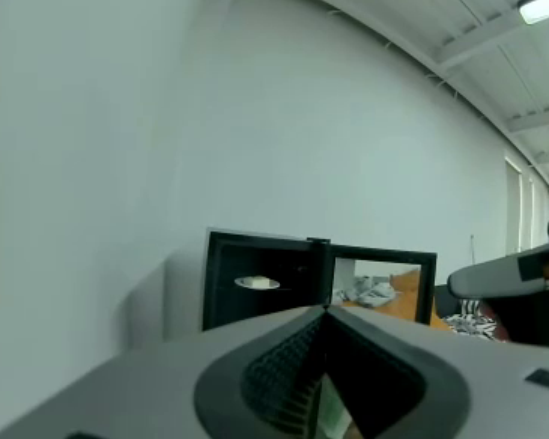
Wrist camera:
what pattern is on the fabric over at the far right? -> black and white stripes
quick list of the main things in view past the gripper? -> open black box-like compartment, plate, grey cloth, white wall
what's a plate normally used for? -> holding or serving food
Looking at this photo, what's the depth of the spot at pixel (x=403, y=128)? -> About 1.54 metres.
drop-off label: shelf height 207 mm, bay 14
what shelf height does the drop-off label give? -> The label gives a shelf height of 207 mm.
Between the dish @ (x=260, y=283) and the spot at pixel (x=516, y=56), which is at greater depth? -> That's the spot at pixel (x=516, y=56).
